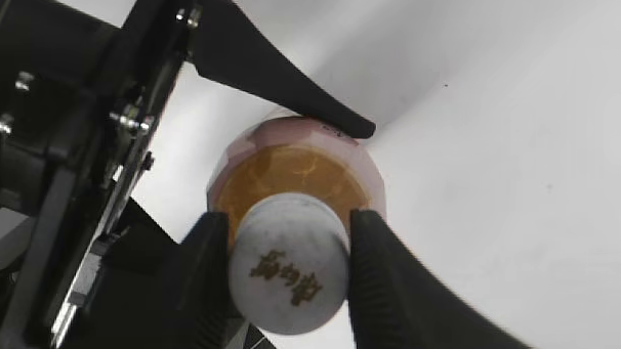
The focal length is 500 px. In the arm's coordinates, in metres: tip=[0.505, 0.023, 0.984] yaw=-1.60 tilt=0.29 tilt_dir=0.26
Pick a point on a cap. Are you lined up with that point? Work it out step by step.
Cap: at (288, 263)
Spot straight below the gripper: (290, 249)
Error right in the image ≈ 0.000 m
Error up in the image ≈ -0.001 m
Image right, in the arm's axes = (cos(yaw), sin(yaw)) = (cos(-1.60), sin(-1.60)) = (-0.029, -1.000)
Image up, in the arm's axes = (-sin(yaw), cos(yaw)) = (1.000, -0.029)
Move = error right · image right + error up · image up = 0.000 · (-0.029, -1.000) + (-0.001) · (1.000, -0.029) = (-0.001, 0.000) m
Target = tip + move = (0.505, 0.023) + (-0.001, 0.000) = (0.504, 0.023) m
Length of the move = √((-0.001)² + 0.000²) = 0.001 m
Lined up (within 0.02 m)? 0.001 < 0.02, so yes
